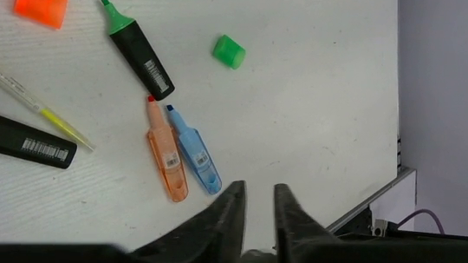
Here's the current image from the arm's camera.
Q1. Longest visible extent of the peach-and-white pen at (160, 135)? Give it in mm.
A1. 113 mm.

